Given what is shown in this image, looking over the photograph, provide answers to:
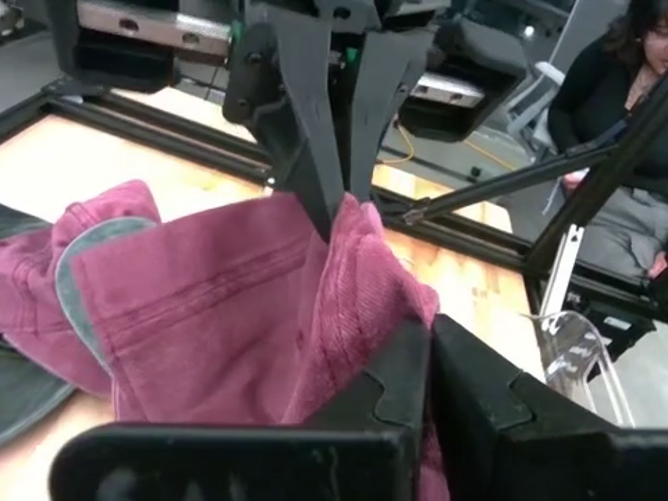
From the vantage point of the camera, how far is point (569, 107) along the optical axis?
1.322 metres

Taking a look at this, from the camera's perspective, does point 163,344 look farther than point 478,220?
No

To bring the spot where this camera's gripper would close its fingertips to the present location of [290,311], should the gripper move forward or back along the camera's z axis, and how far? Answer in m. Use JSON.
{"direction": "forward", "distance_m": 0.078}

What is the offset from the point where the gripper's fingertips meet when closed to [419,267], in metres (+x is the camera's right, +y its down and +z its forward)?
(0.100, 0.004, 0.513)

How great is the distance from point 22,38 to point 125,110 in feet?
7.395

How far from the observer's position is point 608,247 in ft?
3.703

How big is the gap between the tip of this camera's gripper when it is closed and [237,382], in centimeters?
10.1

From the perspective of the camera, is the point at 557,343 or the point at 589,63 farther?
the point at 589,63

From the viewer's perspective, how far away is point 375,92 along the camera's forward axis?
174 mm

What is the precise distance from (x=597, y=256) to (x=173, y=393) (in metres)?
1.168

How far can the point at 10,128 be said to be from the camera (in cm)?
57.9

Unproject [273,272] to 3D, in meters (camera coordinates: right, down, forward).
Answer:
(-0.025, 0.009, 0.191)

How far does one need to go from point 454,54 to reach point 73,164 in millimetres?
531

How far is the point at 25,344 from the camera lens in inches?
14.52

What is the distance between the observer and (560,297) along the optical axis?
601 millimetres

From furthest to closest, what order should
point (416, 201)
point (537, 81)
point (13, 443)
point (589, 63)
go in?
point (537, 81) → point (589, 63) → point (416, 201) → point (13, 443)

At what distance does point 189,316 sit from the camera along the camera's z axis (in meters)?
0.190

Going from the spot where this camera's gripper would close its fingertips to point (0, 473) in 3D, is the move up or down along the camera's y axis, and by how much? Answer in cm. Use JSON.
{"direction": "down", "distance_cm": 13.5}

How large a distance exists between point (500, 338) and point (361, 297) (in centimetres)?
50.9

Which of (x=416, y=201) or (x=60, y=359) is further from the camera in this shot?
(x=416, y=201)

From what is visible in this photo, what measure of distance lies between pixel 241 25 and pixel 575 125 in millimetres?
1372

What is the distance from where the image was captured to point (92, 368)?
0.360 metres

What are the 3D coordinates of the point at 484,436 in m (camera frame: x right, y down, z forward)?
(0.020, 0.025, 0.059)

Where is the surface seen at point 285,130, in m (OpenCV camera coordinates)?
(-0.018, -0.047, 0.179)

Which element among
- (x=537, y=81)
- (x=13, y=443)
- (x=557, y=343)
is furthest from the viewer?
(x=537, y=81)

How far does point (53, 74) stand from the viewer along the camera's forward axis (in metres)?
2.205
